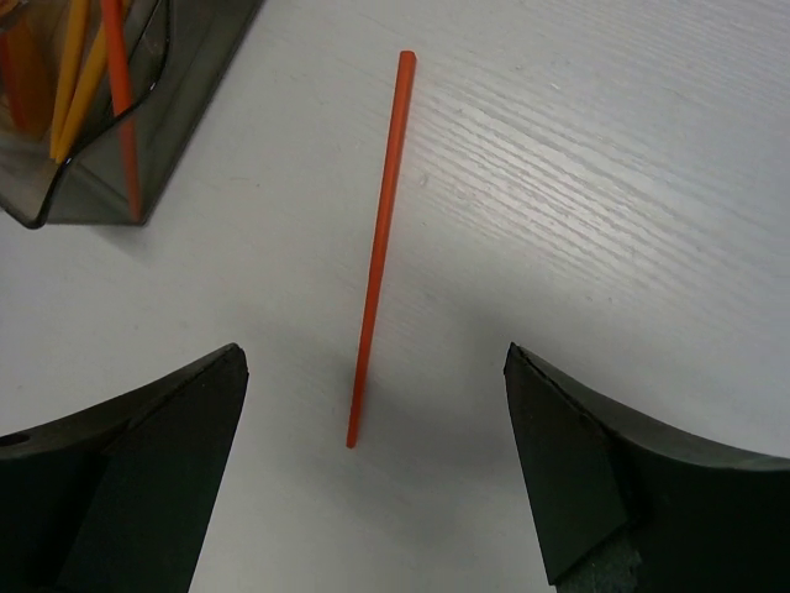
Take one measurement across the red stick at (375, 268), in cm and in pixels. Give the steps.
True size ≈ 19.0 cm
Opposite edges: (348, 447), (409, 50)
Apparent size = √((409 - 348)² + (447 - 50)²) = 402 px
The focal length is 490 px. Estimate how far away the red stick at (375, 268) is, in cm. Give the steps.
Depth = focal length · true size / apparent size = 490 · 19.0 / 402 = 23.2 cm
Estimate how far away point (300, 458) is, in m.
0.252
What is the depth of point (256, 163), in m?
0.241
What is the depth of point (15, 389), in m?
0.293
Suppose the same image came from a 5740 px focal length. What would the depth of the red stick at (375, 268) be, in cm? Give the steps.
Depth = focal length · true size / apparent size = 5740 · 19.0 / 402 = 271.3 cm
